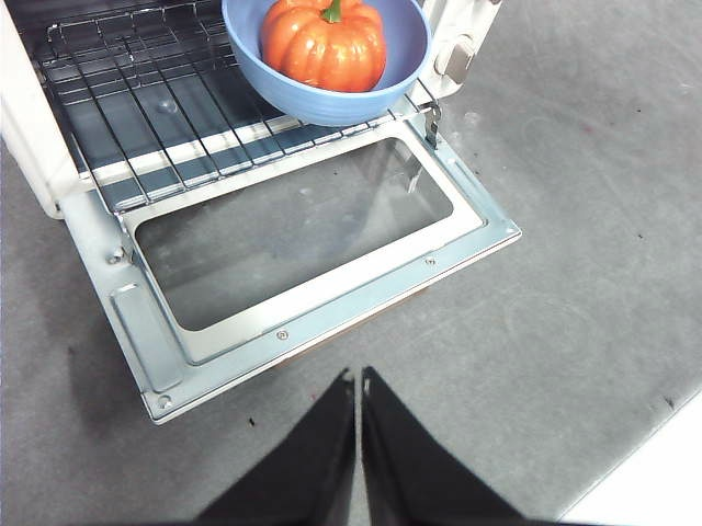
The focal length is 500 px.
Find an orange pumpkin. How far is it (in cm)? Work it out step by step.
Pixel: (330, 48)
Opposite edges: (262, 46), (385, 46)
Span in the image = 385 − 262 = 123 px
Actual span ≈ 7.9 cm
Distance from the camera = focal length × actual span ÷ span in the image = 500 × 7.9 ÷ 123 = 32.1 cm
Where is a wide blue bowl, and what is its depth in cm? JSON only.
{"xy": [406, 27], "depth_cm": 34.4}
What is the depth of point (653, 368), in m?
0.407
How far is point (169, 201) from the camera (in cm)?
34.8
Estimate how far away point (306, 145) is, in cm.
39.4
